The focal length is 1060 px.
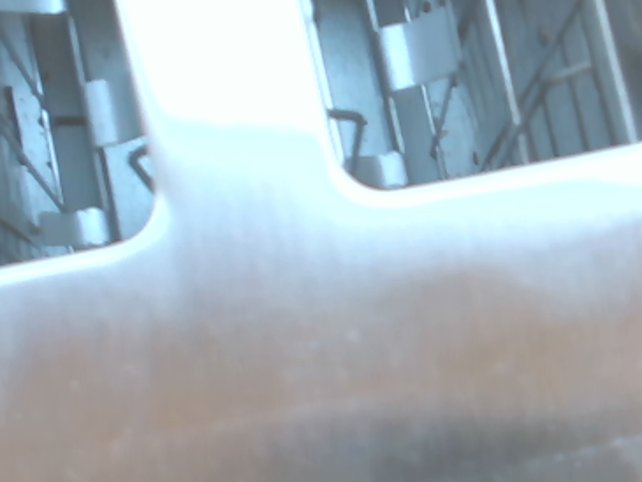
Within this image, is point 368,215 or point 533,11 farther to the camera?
point 533,11

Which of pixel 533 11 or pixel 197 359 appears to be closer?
pixel 197 359

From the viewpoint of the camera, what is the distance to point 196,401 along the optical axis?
101mm

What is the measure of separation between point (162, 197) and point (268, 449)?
0.026 meters

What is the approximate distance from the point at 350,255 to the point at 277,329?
0.010 metres

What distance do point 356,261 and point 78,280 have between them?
0.087 ft

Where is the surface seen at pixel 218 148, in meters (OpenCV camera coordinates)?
(-0.010, -0.009, 0.106)

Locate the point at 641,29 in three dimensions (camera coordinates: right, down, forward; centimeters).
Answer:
(3.4, -2.3, 11.5)

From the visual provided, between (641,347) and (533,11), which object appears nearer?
(641,347)

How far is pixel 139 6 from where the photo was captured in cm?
10.8

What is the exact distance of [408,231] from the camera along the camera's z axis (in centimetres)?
10.4

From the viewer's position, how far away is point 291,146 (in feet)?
0.347

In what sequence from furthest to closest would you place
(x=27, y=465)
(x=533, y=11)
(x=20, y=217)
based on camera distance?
(x=20, y=217) → (x=533, y=11) → (x=27, y=465)

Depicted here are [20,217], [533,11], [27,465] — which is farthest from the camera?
[20,217]

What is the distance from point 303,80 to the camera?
0.107 m

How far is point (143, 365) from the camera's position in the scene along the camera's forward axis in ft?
0.333

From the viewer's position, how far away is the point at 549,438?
0.101 meters

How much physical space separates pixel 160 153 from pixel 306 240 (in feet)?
0.054

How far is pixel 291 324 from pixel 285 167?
0.016 m

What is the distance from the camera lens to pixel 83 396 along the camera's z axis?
3.98 inches

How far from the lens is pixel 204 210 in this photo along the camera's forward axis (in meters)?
0.104

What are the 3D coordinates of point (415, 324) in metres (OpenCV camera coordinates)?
(0.009, 0.008, 0.103)
